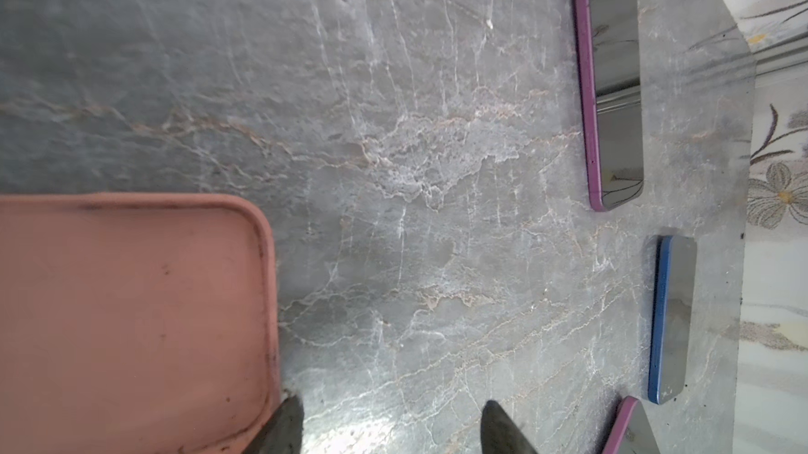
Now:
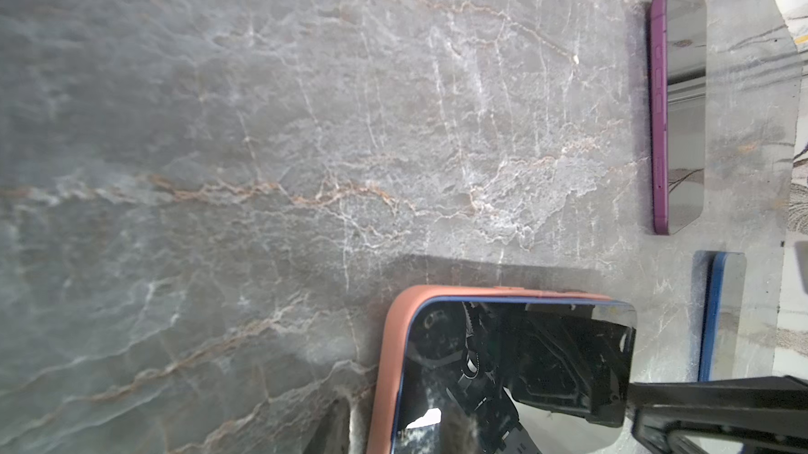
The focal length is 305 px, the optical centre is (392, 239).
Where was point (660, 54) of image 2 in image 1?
[585, 29]
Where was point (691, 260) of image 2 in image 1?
[636, 241]
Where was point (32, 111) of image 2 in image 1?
out of view
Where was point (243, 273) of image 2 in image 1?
[66, 199]
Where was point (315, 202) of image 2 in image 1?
[162, 132]
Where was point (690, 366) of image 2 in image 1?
[639, 349]
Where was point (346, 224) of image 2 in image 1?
[203, 159]
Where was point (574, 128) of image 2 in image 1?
[489, 92]
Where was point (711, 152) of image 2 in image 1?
[654, 136]
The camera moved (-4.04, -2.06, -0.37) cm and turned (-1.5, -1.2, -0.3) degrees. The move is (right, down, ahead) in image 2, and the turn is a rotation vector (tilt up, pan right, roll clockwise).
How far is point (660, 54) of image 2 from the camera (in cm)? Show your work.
Same point in image 1: (585, 29)
Lens distortion: small, but non-square pixels can throw off triangulation
Depth: about 18.7 cm
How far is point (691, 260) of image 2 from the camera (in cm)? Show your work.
Same point in image 1: (636, 241)
Lens distortion: small
With the camera's turn undone = (636, 241) rotated by (1.5, 1.2, 0.3) degrees = (647, 234)
Shift in x = 647 - 691 = -44 px
Pixels from centre = 647 - 392 = 255 px
Depth = (focal length * move right - pixels from centre * move ahead) / shift = (305 * (-4.04) - 255 * (-0.37)) / (-44) = (-1232.2 - (-94.35)) / (-44) = -1137.85 / (-44) = 25.9 cm
